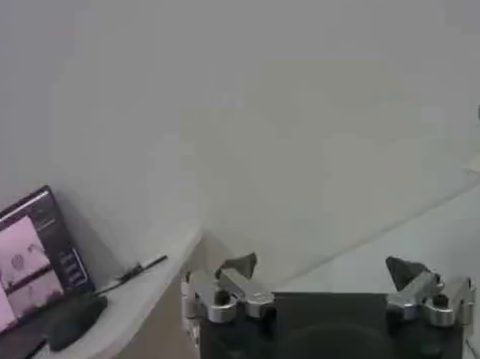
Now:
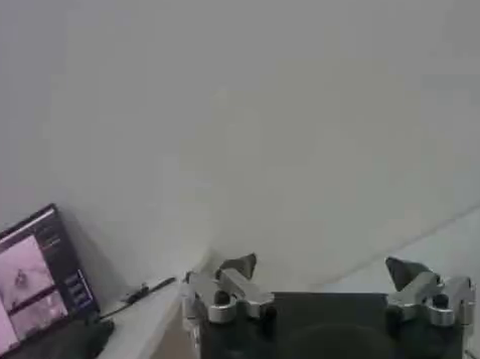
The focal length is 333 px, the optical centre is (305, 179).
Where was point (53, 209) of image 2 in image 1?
[47, 191]
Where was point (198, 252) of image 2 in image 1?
[191, 233]
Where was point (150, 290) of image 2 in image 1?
[143, 268]
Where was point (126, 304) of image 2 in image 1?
[120, 281]
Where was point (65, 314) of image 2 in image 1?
[61, 292]
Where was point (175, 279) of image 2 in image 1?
[167, 257]
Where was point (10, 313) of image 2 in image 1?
[7, 292]
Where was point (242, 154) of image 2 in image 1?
[233, 135]
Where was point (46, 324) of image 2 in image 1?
[42, 302]
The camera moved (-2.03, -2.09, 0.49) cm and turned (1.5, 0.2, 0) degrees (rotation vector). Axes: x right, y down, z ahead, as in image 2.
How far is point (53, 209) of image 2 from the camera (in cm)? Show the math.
Same point in image 1: (47, 191)
Lens distortion: small
Corrected for the turn = (47, 191) rotated by (-1.5, -0.2, 0) degrees = (45, 200)
Shift in y = 200 - 209 = -9 px, too small to triangulate
Depth by eye ≈ 68.4 cm
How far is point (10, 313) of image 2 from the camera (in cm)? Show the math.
Same point in image 1: (7, 292)
Lens distortion: small
Corrected for the turn = (7, 292) rotated by (-1.5, -0.2, 0) degrees = (2, 302)
Shift in y = 302 - 313 = -11 px
Pixels from centre = 302 - 179 = 123 px
Depth = (focal length × move down - pixels from centre × move ahead) / shift = (333 × (-2.09) - 123 × 0.49) / (-11) = (-695.97 - 60.27) / (-11) = -756.24 / (-11) = 68.7 cm
